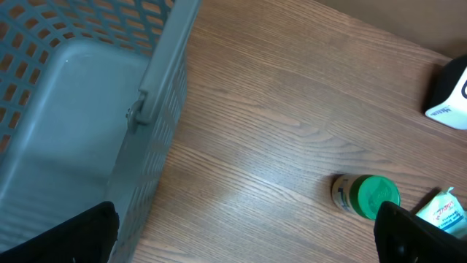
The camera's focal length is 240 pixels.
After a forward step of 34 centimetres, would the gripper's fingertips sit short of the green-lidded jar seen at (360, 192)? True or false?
false
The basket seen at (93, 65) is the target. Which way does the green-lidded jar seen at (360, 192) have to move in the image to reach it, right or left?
left
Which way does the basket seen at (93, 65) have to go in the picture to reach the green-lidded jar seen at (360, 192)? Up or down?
down
